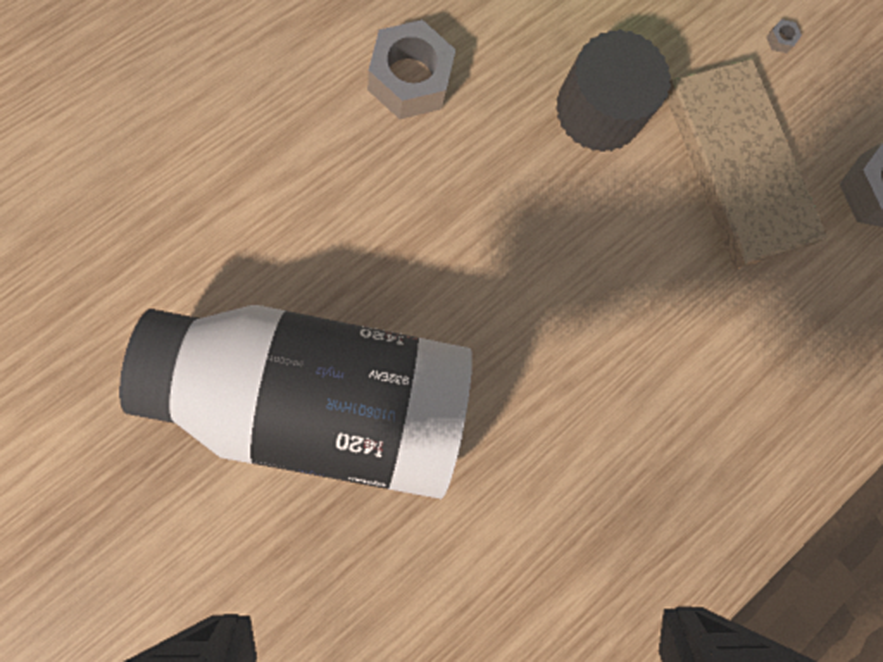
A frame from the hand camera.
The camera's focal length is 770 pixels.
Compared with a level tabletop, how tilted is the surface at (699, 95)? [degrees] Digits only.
0
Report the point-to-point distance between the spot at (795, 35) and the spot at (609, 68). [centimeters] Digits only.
8.4
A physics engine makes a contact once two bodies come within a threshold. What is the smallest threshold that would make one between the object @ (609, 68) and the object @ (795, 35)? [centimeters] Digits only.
5.5
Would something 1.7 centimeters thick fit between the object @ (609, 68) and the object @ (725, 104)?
no
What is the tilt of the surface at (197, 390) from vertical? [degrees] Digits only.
57
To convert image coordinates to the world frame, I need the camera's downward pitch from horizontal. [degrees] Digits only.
78
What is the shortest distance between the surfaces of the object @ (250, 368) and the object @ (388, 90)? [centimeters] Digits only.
7.7
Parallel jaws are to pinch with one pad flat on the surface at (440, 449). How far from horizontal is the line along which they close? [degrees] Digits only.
64
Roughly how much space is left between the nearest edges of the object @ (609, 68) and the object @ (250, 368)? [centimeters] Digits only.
8.6
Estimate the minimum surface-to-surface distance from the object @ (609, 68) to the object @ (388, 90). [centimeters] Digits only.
3.8
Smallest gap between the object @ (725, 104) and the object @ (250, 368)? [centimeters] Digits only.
10.1
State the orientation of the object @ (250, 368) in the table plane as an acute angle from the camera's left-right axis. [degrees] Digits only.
10
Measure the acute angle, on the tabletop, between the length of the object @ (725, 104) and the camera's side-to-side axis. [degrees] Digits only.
71
